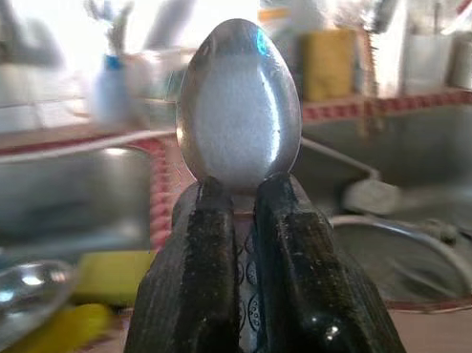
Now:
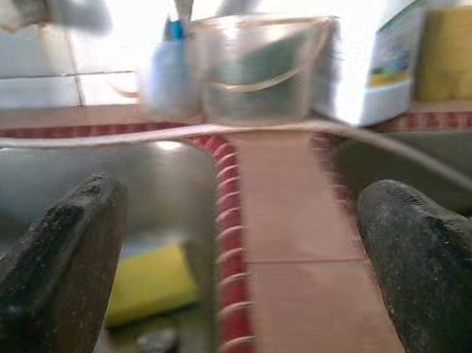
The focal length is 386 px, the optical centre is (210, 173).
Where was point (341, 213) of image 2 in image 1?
hidden
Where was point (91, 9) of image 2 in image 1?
[44, 50]
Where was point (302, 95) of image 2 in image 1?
hidden
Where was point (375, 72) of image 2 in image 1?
hidden
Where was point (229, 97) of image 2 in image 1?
[157, 109]
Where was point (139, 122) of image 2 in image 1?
[91, 135]
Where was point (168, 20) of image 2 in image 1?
[105, 55]
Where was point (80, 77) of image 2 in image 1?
[38, 105]
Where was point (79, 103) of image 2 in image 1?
[39, 125]
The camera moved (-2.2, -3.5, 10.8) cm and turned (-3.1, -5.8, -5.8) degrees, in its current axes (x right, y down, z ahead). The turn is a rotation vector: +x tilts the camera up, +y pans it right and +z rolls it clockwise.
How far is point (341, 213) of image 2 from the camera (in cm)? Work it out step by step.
In image 1: hidden, so can't triangulate
Estimated depth ≈ 24.0 cm
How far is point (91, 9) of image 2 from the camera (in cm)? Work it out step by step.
In image 1: (44, 50)
Lens distortion: small
Corrected for the turn = (44, 50) rotated by (3.1, 5.8, 5.8) degrees = (100, 17)
Parallax in x = 100 - 91 = 9 px, too small to triangulate
Estimated depth ≈ 39.9 cm
